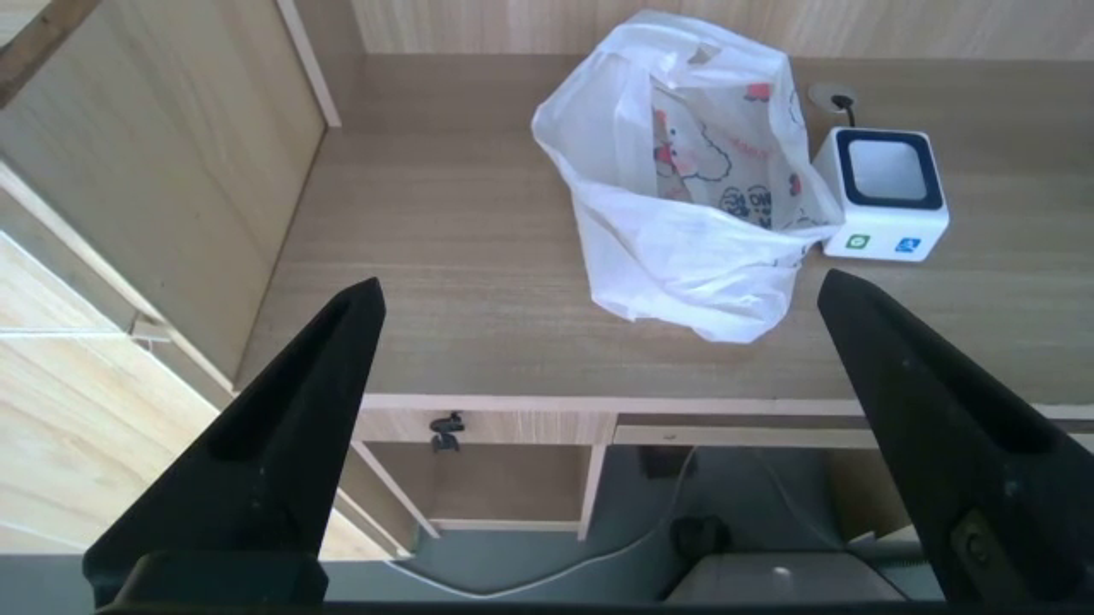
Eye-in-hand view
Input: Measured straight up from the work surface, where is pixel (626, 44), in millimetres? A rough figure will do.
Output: 103 millimeters
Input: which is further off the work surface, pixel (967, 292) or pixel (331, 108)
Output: pixel (331, 108)
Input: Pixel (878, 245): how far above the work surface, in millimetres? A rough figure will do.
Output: 19 millimeters
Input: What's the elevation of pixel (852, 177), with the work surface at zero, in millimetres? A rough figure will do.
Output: 58 millimeters
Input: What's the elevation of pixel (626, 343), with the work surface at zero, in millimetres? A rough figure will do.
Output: 0 millimeters
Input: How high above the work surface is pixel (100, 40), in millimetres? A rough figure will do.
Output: 223 millimeters
